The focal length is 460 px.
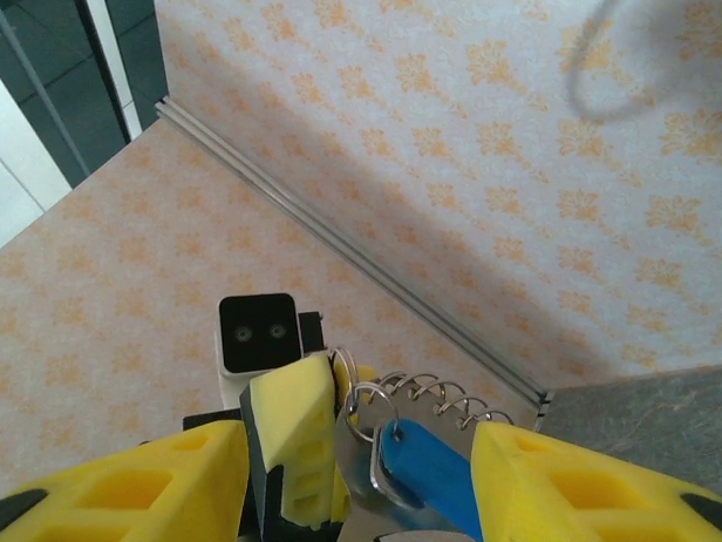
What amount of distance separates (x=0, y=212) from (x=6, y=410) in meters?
2.090

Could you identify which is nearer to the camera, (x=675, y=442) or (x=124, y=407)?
(x=675, y=442)

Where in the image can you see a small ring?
(370, 408)

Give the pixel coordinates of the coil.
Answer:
(443, 391)

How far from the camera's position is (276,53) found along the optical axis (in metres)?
0.628

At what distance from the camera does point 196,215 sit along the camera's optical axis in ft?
2.821

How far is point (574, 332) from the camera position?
717 millimetres

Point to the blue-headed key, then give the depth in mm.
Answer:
(431,473), 131 mm

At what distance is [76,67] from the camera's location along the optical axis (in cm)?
260.5

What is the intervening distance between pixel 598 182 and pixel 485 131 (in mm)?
134

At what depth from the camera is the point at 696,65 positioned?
0.360 m

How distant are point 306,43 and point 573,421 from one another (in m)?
0.704

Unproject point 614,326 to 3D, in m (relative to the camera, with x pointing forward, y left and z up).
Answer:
(0.652, -0.363, -0.080)

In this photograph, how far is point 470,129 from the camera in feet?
1.760

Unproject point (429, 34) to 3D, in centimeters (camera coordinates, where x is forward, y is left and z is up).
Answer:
(47.4, -7.1, 24.6)

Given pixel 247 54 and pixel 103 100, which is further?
pixel 103 100

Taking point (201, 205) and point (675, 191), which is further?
point (201, 205)

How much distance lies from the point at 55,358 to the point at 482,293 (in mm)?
706

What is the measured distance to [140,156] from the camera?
0.865 meters

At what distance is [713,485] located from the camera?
0.487m
